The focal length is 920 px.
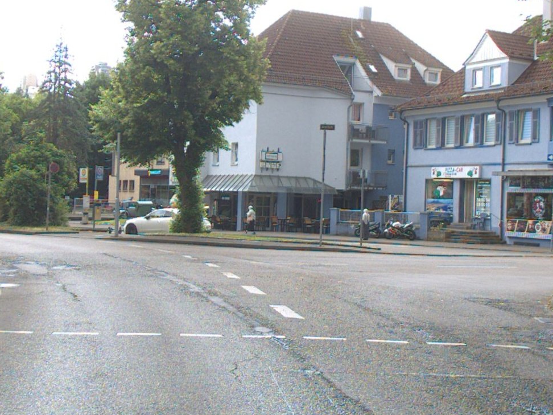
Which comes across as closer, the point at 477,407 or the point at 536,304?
the point at 477,407

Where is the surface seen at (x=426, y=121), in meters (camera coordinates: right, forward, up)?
(8.74, 53.80, 4.78)

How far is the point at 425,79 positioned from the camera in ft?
209

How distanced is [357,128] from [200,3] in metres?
26.4

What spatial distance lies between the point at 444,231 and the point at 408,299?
3333 centimetres

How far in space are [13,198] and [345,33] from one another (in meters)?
30.2

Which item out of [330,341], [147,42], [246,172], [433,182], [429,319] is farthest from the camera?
[246,172]

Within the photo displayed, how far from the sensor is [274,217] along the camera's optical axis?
181 feet

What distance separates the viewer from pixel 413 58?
64953 millimetres

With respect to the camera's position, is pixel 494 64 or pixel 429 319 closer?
pixel 429 319

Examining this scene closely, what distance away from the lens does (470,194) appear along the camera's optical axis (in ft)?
167

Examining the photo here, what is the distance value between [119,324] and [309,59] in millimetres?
50619

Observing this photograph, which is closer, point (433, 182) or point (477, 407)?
point (477, 407)

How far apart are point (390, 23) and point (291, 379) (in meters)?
62.0

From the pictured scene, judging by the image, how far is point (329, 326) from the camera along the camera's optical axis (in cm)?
1138

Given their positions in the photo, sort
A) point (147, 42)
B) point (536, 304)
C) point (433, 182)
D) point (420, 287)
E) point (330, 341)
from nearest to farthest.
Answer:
point (330, 341), point (536, 304), point (420, 287), point (147, 42), point (433, 182)

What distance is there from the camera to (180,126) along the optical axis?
120ft

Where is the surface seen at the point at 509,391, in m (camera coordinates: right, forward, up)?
(1.97, 7.85, -1.49)

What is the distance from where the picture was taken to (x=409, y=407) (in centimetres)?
701

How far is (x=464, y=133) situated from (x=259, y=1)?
2003 cm

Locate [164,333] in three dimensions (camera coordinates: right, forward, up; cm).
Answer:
(-126, 1033, -135)

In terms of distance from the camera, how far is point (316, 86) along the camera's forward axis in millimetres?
57717

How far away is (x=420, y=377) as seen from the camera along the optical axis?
325 inches
